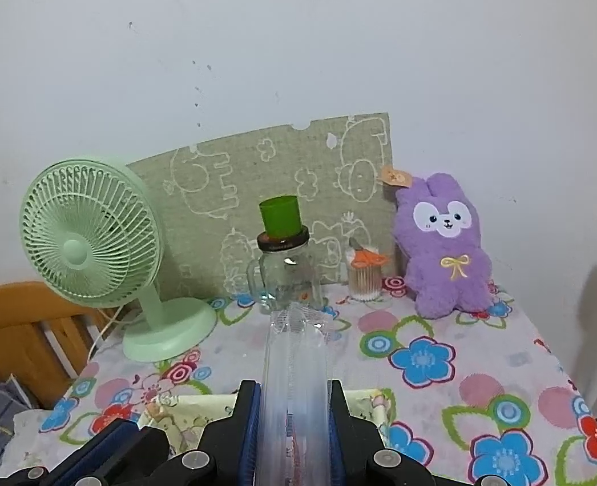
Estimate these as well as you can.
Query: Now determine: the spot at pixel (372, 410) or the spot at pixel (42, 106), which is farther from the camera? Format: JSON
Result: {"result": "spot at pixel (42, 106)"}
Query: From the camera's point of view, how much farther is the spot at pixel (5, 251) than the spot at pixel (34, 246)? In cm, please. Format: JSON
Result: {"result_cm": 25.7}
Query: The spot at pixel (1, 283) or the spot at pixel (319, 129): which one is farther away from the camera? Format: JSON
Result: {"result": "spot at pixel (1, 283)"}
